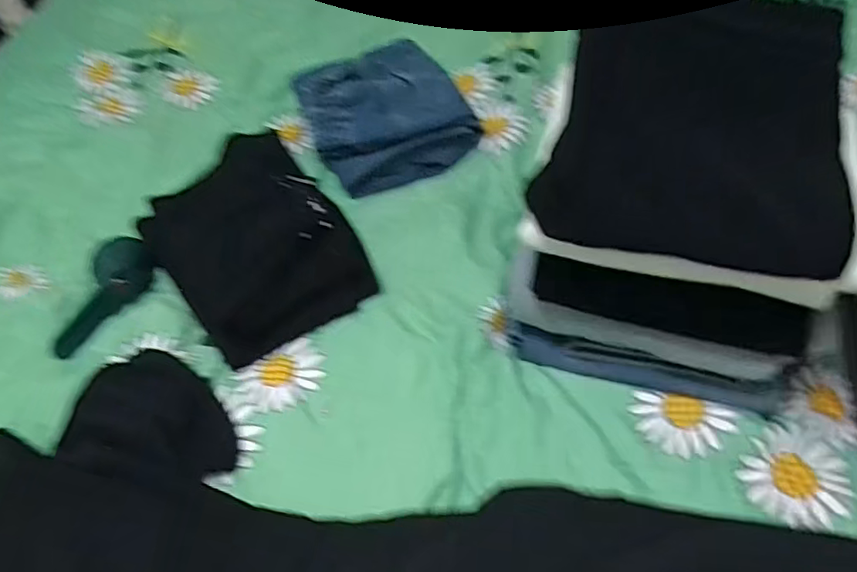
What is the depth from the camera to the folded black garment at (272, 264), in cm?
71.1
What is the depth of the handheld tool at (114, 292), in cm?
72.8
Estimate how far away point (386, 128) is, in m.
0.838
